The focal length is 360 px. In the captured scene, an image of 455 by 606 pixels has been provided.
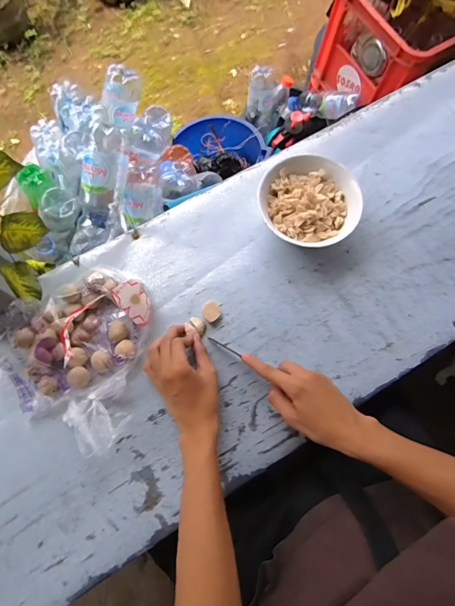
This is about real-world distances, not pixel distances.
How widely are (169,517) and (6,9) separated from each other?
2364mm

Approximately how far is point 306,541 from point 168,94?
196.3 centimetres

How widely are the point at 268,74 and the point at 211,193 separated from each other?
513 millimetres

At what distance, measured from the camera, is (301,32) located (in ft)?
5.910

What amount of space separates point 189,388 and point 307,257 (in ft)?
0.904

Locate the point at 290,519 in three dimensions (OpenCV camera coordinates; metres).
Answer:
(0.081, 0.281, 0.471)

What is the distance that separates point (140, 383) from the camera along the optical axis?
528 mm

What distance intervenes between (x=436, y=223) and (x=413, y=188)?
7.1 cm

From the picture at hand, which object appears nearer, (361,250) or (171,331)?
(171,331)

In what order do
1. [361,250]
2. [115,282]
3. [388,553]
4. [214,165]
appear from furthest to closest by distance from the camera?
[214,165] → [361,250] → [115,282] → [388,553]

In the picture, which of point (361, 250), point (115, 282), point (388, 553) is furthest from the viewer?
point (361, 250)

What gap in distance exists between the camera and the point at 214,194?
1.981ft

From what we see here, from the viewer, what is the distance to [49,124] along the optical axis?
0.720 m

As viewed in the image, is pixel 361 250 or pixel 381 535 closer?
pixel 381 535

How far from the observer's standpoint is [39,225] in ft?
1.821

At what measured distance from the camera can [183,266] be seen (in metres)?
0.571

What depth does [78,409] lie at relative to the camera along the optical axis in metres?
0.494

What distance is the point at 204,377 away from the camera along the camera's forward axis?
48.9 centimetres

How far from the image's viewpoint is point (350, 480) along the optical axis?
47.8cm

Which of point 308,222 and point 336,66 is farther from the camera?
point 336,66

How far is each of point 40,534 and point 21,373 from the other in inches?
8.20

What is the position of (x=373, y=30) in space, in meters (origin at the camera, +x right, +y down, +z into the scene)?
(0.319, -0.595, 0.793)

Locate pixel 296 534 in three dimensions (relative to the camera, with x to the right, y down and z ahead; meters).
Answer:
(0.085, 0.286, 0.449)
